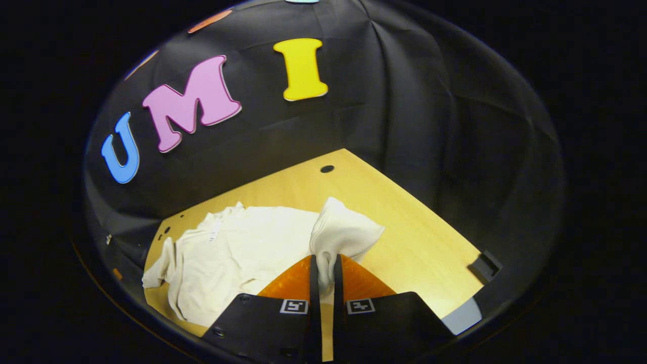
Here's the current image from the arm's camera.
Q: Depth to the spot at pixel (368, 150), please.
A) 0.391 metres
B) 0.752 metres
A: B)
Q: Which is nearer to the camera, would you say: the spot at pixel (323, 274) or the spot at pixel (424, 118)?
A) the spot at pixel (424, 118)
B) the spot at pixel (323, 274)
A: B)
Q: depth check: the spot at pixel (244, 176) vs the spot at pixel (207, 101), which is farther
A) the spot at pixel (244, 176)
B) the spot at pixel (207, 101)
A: A)
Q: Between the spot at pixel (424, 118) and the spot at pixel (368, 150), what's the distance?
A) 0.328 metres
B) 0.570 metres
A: A)
